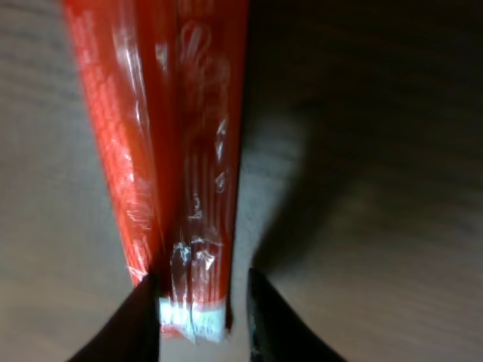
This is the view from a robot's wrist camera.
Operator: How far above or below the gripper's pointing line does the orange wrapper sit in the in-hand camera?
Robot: 0.069 metres up
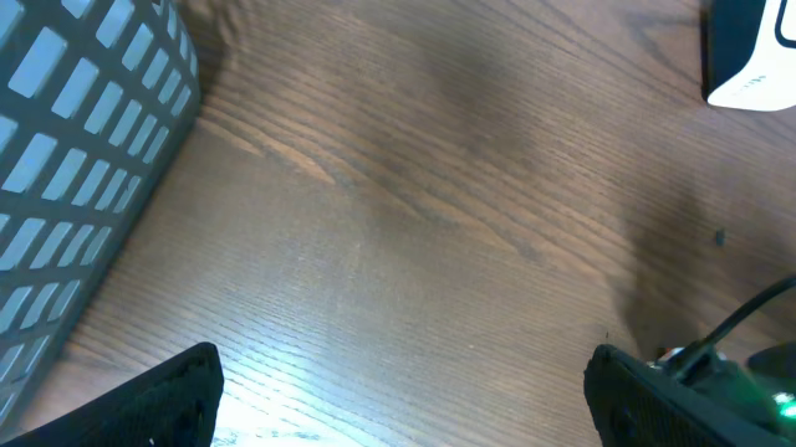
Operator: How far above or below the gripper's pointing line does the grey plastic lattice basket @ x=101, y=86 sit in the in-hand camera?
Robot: 0.047 metres up
